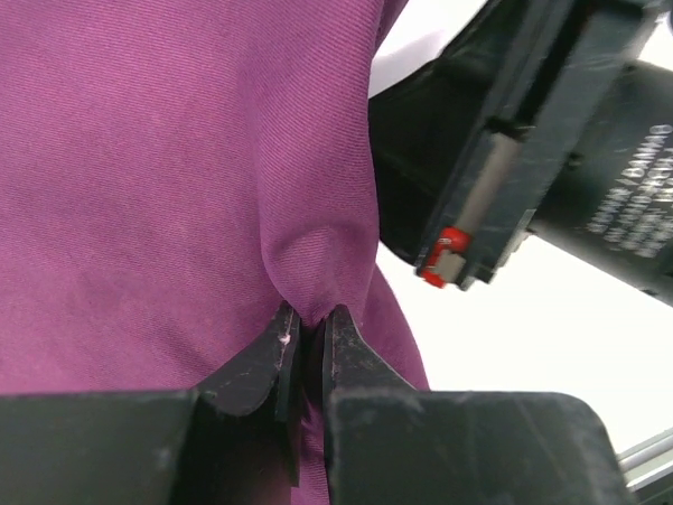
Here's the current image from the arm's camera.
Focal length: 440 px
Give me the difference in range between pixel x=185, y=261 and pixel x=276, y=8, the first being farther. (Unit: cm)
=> Estimated 3.0cm.
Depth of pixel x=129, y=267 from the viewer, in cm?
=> That's 16.0cm.
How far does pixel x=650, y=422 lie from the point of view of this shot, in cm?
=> 32.4cm from the camera.
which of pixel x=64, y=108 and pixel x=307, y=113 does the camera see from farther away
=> Pixel x=64, y=108.
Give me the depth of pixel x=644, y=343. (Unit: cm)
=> About 29.7cm.
